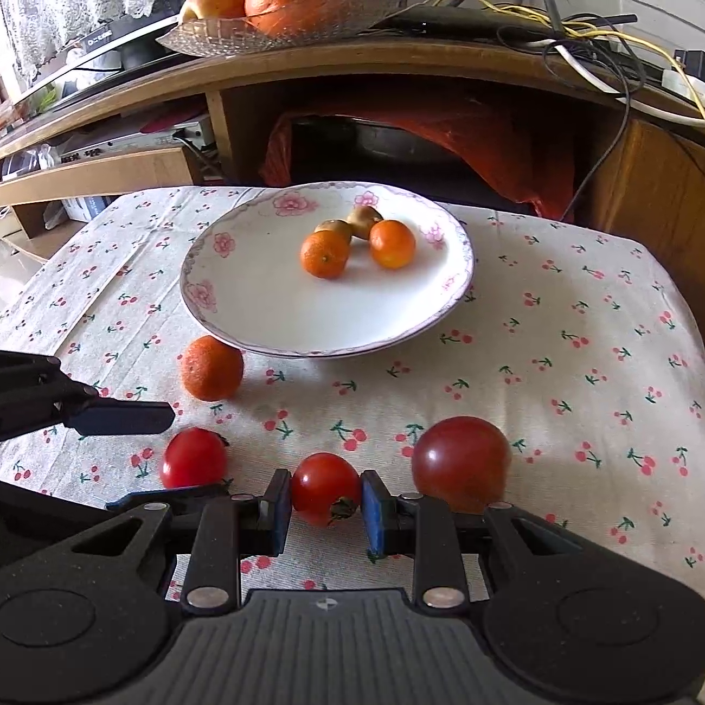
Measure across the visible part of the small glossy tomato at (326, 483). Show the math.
True size ≈ 2.6 cm
Edge pixels: (326, 453), (326, 527)
Size in pixels = 527 − 453 = 74 px
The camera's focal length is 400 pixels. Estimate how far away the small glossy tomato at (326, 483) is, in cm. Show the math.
Distance = focal length × true size / size in pixels = 400 × 2.6 / 74 = 14.1 cm
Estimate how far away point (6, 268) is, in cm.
114.4
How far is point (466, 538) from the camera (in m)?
0.084
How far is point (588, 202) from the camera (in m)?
0.367
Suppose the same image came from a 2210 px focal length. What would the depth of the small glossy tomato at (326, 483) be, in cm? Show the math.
Distance = focal length × true size / size in pixels = 2210 × 2.6 / 74 = 77.6 cm
